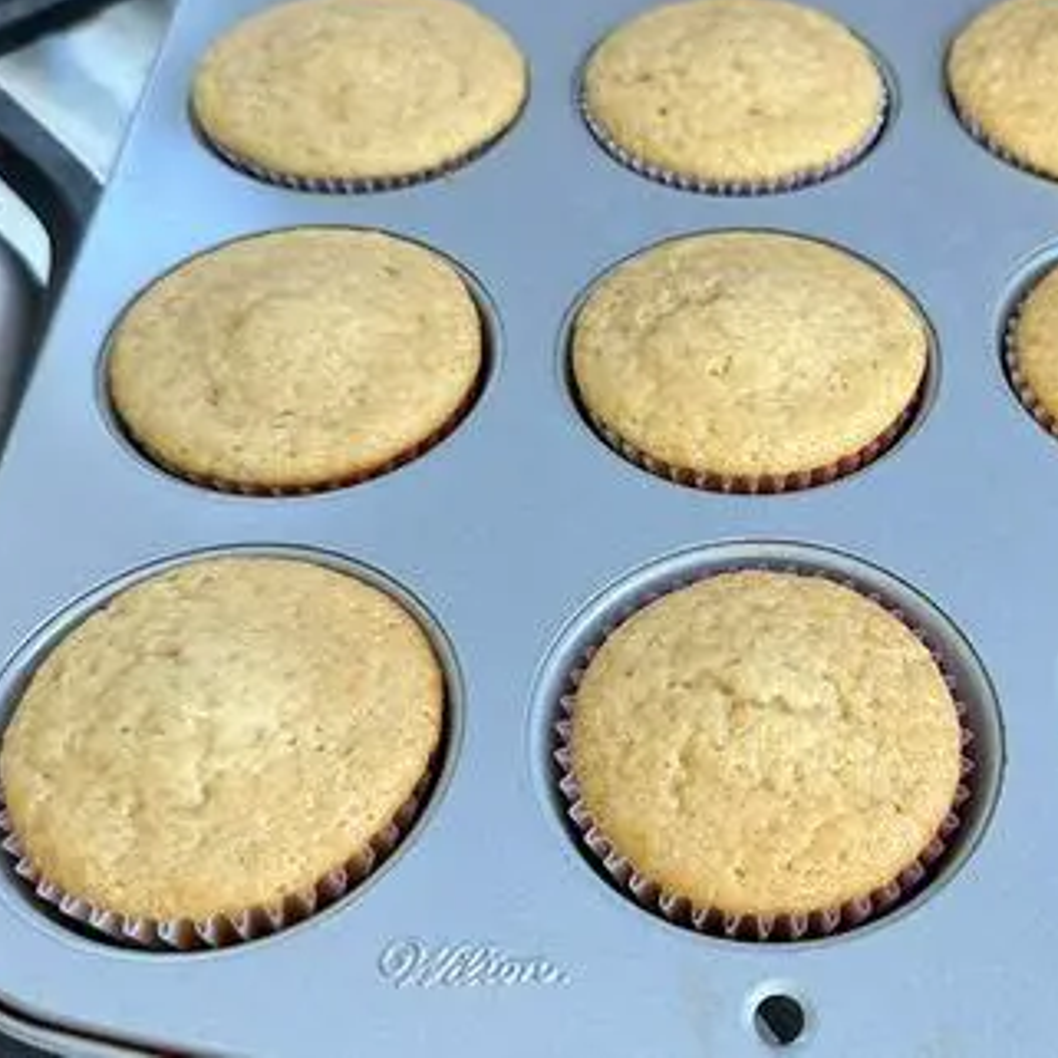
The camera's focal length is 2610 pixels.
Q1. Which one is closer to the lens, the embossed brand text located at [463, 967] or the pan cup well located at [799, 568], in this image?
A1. the embossed brand text

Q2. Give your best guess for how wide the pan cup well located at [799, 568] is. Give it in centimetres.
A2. 7.1 cm

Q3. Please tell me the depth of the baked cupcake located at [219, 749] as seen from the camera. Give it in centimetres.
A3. 38.0 cm

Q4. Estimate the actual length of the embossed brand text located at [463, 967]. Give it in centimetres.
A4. 2.6 cm

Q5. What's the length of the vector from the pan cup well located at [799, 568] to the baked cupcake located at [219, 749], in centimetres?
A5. 9.5 cm

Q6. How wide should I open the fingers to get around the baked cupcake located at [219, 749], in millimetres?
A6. 68 mm

